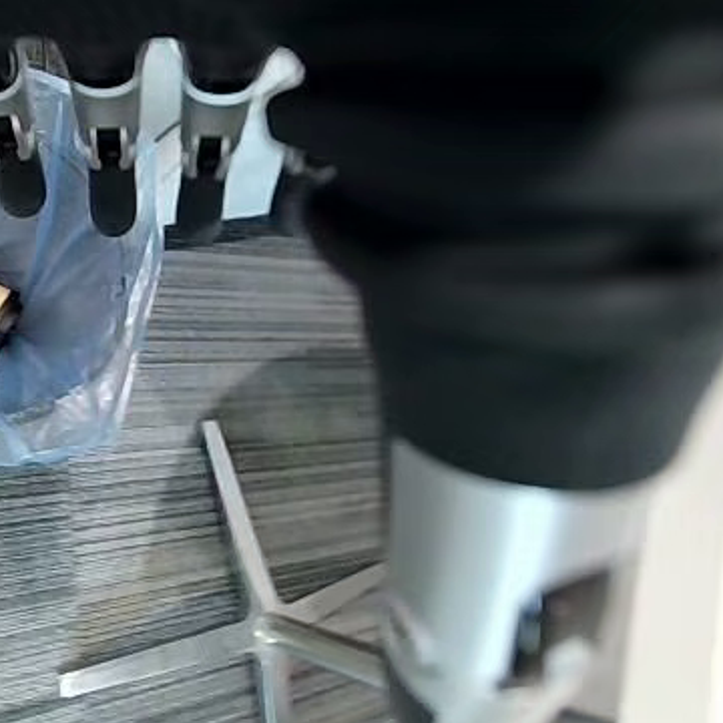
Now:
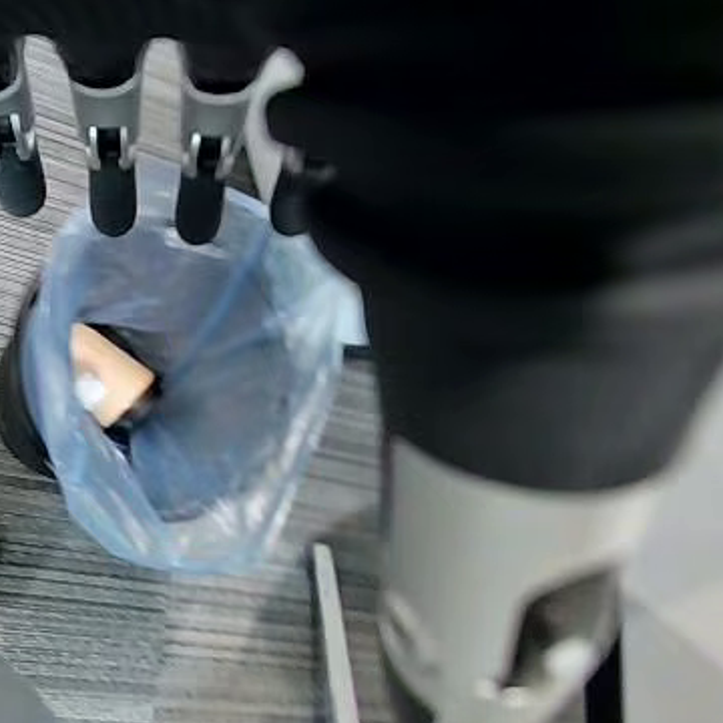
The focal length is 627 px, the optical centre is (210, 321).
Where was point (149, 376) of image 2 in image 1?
[4, 292]
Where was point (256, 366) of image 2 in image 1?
[94, 256]
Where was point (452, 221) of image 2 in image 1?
on the gripper
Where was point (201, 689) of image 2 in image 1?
[123, 580]
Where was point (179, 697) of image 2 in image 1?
[99, 590]
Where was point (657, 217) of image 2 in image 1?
on the gripper
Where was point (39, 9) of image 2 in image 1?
on the gripper
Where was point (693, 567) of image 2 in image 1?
hidden
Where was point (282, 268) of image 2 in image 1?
hidden
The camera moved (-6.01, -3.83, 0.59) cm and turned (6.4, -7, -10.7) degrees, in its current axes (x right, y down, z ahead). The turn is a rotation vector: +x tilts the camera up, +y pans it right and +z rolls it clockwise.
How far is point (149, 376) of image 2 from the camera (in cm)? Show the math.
In image 1: (4, 292)
Lens distortion: small
With the camera's turn undone = (4, 292) rotated by (-6.4, 7, 10.7) degrees = (88, 332)
Parallax in x = 88 - 149 = -61 px
Pixels from centre = 88 - 210 = -122 px
Depth = (focal length * move right - pixels from centre * move ahead) / parallax = (627 * (-6.01) - (-122) * 0.59) / (-61) = (-3768.27 - (-71.98)) / (-61) = -3696.29 / (-61) = 60.6 cm
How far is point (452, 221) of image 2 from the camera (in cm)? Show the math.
In image 1: it moves with the camera, so can't triangulate
Depth ≈ 5.2 cm
